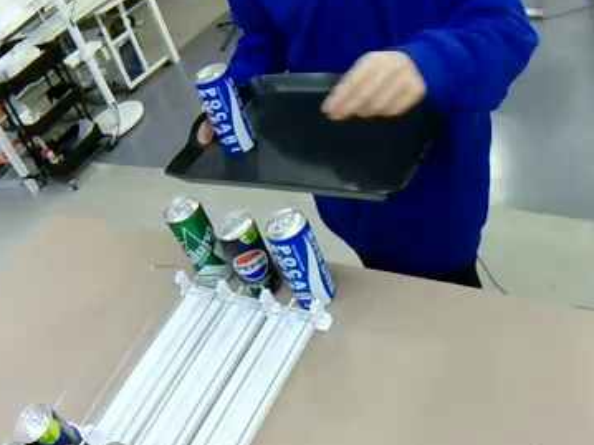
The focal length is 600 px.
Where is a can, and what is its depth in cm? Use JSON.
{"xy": [292, 239], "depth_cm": 67.2}
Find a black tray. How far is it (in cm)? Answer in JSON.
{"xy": [364, 159], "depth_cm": 74.2}
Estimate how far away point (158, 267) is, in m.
0.883
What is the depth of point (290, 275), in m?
0.714
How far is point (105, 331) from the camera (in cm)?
82.0
